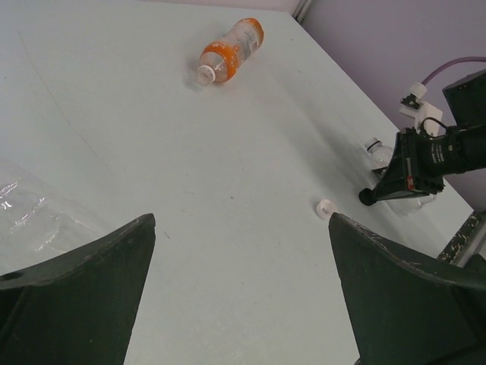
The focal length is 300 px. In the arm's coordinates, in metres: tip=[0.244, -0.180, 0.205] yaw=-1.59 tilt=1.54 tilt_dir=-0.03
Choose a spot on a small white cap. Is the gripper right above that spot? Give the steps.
Small white cap: at (206, 75)
Going straight down, the gripper lands at: (169, 315)
Error right in the image ≈ -0.002 m
Error up in the image ≈ 0.357 m
Image right, in the arm's axes = (cos(yaw), sin(yaw)) = (cos(-1.59), sin(-1.59)) = (-0.019, -1.000)
Image up, in the arm's axes = (-sin(yaw), cos(yaw)) = (1.000, -0.019)
Move = error right × image right + error up × image up = -0.002 × (-0.019, -1.000) + 0.357 × (1.000, -0.019) = (0.357, -0.005) m
New position = tip + move = (0.244, -0.180) + (0.357, -0.005) = (0.601, -0.185) m
Length of the move = √(0.357² + (-0.005)²) = 0.357 m
Lined up (within 0.02 m)? 0.357 ≥ 0.02, so no
